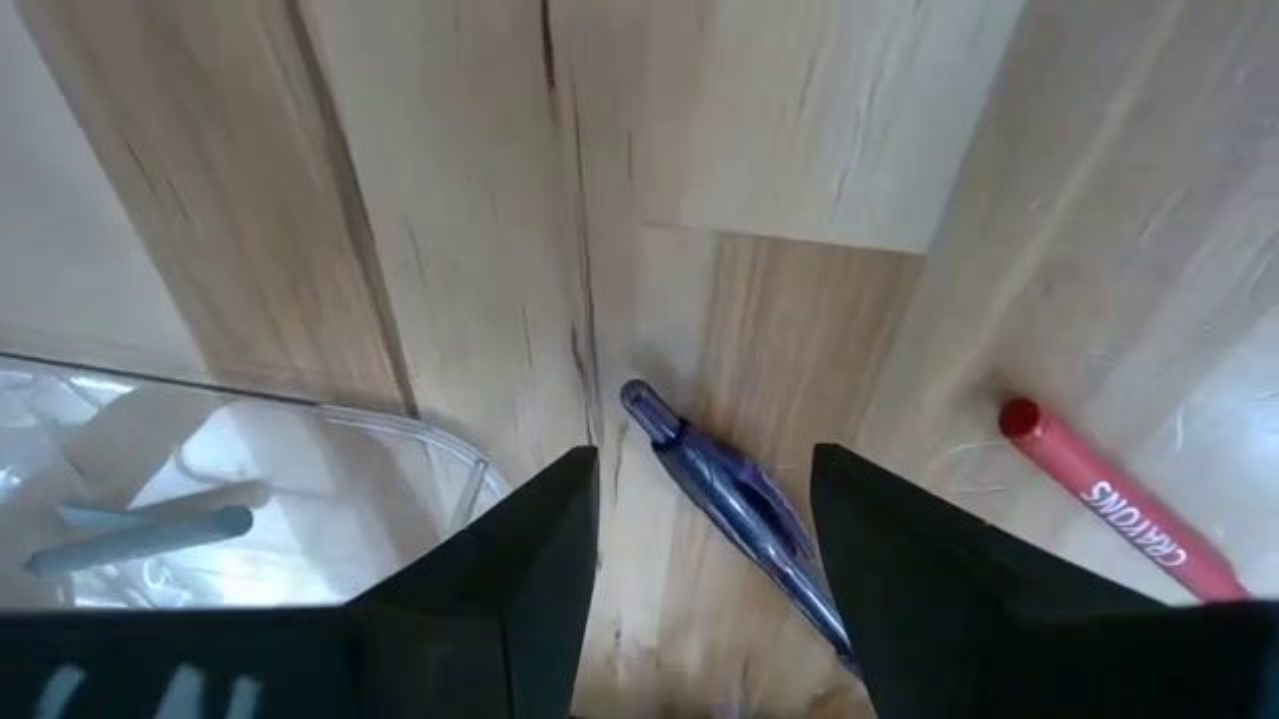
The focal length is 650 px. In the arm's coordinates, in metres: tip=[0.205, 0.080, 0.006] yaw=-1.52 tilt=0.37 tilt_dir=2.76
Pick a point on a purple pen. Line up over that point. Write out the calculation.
Purple pen: at (738, 506)
Where the gripper would land: (722, 396)
Gap right in the image ≈ 0.006 m
Gap up in the image ≈ -0.021 m
Image right, in the arm's axes = (cos(yaw), sin(yaw)) = (cos(-1.52), sin(-1.52)) = (0.051, -0.999)
Image up, in the arm's axes = (-sin(yaw), cos(yaw)) = (0.999, 0.051)
Move = gap right × image right + gap up × image up = 0.006 × (0.051, -0.999) + (-0.021) × (0.999, 0.051) = (-0.021, -0.007) m
New position = tip + move = (0.205, 0.080) + (-0.021, -0.007) = (0.184, 0.073) m
Length of the move = √((-0.021)² + (-0.007)²) = 0.022 m
Lined up already (within 0.02 m)? 0.022 ≥ 0.02, so no
